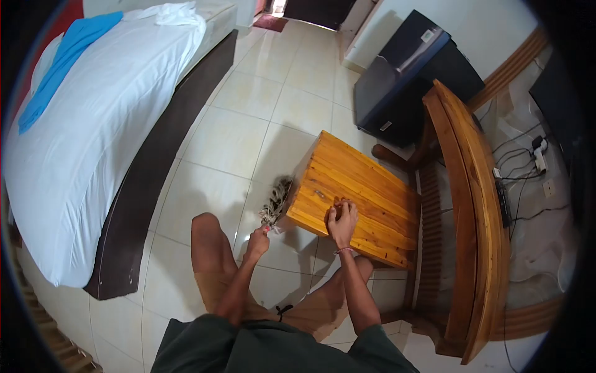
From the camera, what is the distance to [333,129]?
1.227m

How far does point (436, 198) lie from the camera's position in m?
1.078

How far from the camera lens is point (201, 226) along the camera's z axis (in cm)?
54.5

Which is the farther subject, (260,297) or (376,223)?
(260,297)

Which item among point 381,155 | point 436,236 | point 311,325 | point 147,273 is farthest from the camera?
point 381,155

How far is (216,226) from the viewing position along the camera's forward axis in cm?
58.0

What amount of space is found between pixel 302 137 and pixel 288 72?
2.300ft

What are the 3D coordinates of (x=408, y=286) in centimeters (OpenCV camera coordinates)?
(72.9, 64.9, 93.9)

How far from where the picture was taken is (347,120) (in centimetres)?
131.5

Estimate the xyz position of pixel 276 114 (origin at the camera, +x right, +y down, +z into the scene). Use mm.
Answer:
(-120, -452, 1162)

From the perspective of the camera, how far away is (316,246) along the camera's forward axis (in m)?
0.935

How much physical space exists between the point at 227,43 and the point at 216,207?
102.3cm

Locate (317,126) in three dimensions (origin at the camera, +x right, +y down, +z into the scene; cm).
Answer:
(14.4, -38.6, 121.3)

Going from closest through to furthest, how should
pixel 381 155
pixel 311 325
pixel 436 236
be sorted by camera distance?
1. pixel 311 325
2. pixel 436 236
3. pixel 381 155

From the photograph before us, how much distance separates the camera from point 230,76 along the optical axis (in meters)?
1.181

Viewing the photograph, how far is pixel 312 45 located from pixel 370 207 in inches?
79.84

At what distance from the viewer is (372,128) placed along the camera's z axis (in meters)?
1.275

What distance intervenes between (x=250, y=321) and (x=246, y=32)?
212.4 centimetres

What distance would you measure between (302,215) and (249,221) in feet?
1.260

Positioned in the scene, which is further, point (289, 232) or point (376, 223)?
point (289, 232)

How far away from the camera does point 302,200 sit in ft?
1.963

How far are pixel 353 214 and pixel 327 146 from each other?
0.278 metres

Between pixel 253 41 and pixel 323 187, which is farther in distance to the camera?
pixel 253 41
